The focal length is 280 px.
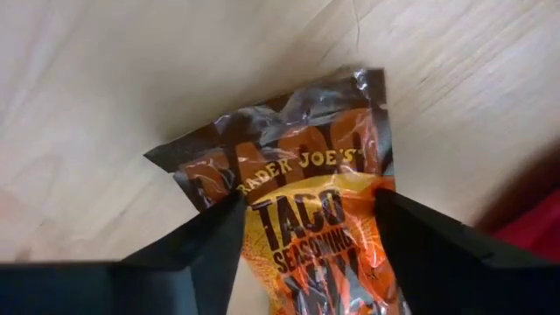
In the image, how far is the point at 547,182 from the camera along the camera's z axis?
95 mm

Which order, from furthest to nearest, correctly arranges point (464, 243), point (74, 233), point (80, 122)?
1. point (74, 233)
2. point (80, 122)
3. point (464, 243)

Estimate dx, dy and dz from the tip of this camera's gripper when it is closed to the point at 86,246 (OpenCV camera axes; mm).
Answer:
(-86, 17, 1)

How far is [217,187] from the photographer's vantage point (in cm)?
9.2

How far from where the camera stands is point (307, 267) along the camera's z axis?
98 millimetres

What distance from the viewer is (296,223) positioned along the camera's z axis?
94 millimetres

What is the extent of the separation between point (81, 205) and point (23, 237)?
32mm

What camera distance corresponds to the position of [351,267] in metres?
0.097

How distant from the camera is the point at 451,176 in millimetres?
94

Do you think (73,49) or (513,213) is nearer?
(73,49)

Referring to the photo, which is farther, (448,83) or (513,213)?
(513,213)

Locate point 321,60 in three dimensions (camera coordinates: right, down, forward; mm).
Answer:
(12, -26, 78)

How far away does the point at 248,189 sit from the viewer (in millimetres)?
91

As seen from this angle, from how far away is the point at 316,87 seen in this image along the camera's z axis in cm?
7.9

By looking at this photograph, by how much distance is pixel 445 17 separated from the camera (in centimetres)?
7.3

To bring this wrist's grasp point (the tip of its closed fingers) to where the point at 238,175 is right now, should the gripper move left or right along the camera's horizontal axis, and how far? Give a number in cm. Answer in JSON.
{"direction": "left", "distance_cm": 2.3}

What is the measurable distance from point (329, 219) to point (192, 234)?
0.145 ft

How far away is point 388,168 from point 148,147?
7.6 cm

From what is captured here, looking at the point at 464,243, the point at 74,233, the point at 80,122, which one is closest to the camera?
the point at 464,243

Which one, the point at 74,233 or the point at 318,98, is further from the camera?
the point at 74,233

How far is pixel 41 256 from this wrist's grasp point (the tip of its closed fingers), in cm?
10.8

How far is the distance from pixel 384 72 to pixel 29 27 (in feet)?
0.318

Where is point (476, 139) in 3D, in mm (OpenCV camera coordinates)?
(62, -5, 88)

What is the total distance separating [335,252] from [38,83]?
0.345 ft

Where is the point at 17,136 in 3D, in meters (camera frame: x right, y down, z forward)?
(-0.083, -0.006, 0.089)

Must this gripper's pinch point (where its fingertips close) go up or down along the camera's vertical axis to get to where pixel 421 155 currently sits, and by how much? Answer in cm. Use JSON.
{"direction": "up", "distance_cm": 1.9}

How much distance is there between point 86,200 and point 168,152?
40 millimetres
